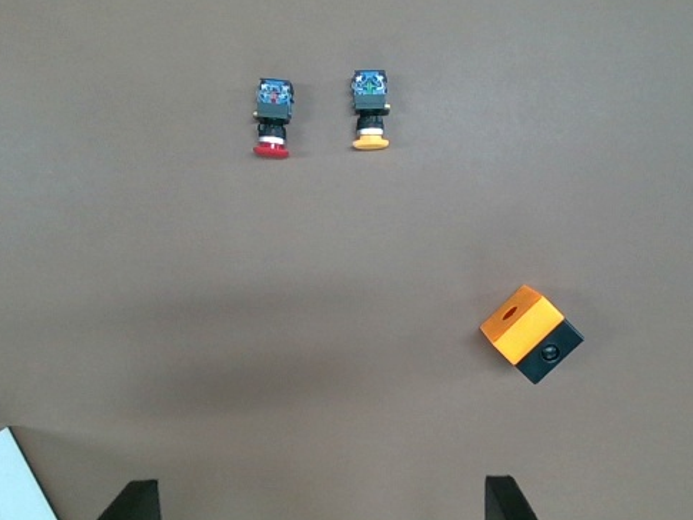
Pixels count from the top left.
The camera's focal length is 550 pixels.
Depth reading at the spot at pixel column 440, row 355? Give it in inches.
25.5

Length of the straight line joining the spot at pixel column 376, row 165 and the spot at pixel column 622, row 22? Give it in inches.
11.9

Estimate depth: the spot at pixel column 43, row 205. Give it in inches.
25.3

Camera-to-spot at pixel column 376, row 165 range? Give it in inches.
24.5

